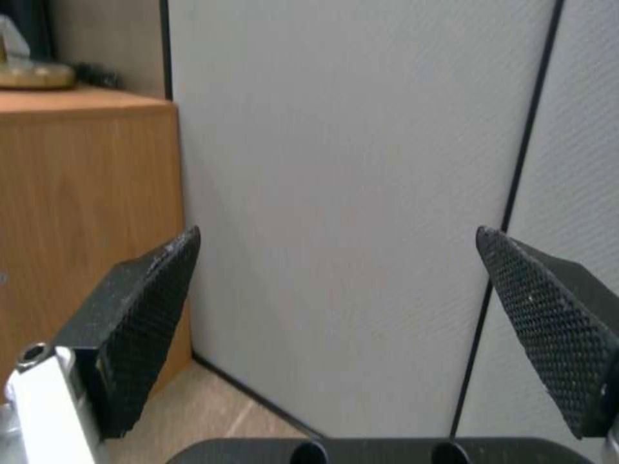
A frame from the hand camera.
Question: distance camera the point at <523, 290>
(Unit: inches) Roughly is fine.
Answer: Roughly 4 in

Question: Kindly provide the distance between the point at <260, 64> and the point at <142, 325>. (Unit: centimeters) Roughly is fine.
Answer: Roughly 41 cm

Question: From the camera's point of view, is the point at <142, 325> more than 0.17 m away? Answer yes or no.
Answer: No

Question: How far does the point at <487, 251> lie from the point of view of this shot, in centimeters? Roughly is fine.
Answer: Roughly 11 cm

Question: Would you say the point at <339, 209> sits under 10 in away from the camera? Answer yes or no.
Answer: No

